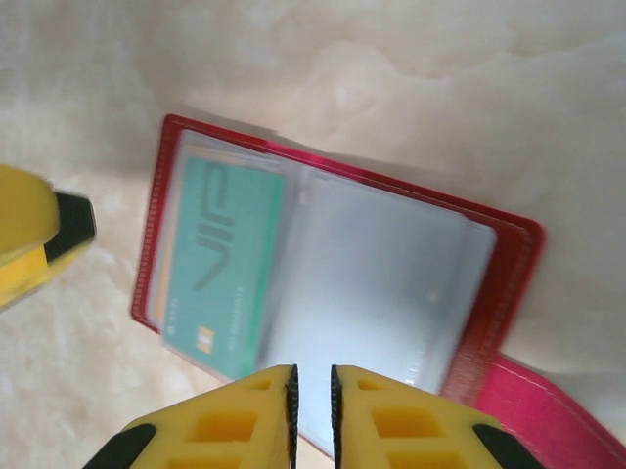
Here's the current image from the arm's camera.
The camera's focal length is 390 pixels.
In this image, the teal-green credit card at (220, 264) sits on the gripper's left.
